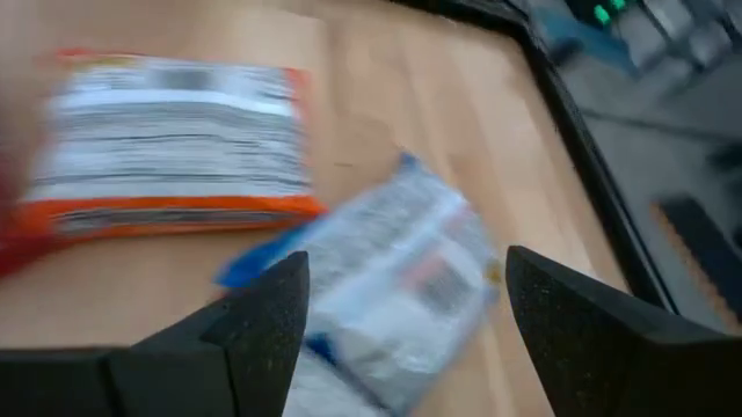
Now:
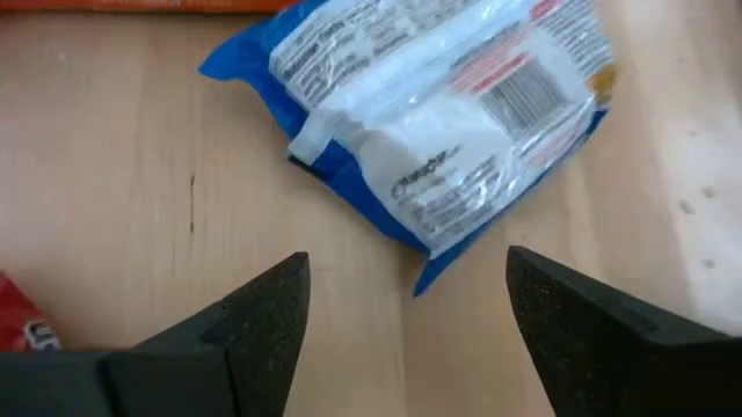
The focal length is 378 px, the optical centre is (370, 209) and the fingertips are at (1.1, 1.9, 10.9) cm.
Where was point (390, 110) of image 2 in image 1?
[358, 310]
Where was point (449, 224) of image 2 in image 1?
[402, 389]
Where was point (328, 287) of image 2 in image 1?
out of view
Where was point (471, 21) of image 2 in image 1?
[408, 241]
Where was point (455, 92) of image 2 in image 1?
[400, 292]
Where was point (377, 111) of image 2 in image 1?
[350, 312]
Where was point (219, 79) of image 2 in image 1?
[226, 287]
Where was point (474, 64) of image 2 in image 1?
[412, 270]
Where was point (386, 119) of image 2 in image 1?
[356, 318]
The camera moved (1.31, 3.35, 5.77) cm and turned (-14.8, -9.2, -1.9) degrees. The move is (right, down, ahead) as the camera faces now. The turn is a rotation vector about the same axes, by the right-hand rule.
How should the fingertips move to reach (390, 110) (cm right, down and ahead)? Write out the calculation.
Same point in image 1: (358, 310)
Lens distortion: small
Corrected for the turn = (358, 310) rotated by (14.8, 9.2, 1.9) degrees = (417, 211)
Shift in y = 211 - 110 = 101 px
Pixels from centre = 211 - 209 = 2 px
Depth = (focal length · move down - pixels from centre · move ahead) / shift = (378 · 3.35 - 2 · 5.77) / 101 = (1266.3 - 11.54) / 101 = 1254.76 / 101 = 12.4 cm
Right of the camera = (x - centre x) · depth / focal length = (390 - 370) · 12.4 / 378 = 0.7 cm
Down from the camera = (y - centre y) · depth / focal length = (110 - 209) · 12.4 / 378 = -3.2 cm
Offset = (right, down, depth) - fingertips = (0.7, -3.2, 12.4) - (1.1, 1.9, 10.9) = (-0.4, -5.1, 1.5) cm
Between the fingers? no
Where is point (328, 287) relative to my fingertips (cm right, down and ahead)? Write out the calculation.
Same point in image 1: out of view, so can't triangulate
Estimated depth ≈ 12.8 cm
Right of the camera = (x - centre x) · depth / focal length = (328 - 370) · 12.8 / 378 = -1.4 cm
Down from the camera = (y - centre y) · depth / focal length = (287 - 209) · 12.8 / 378 = 2.6 cm
Offset = (right, down, depth) - fingertips = (-1.4, 2.6, 12.8) - (1.1, 1.9, 10.9) = (-2.5, 0.7, 1.9) cm
Between the fingers? maybe
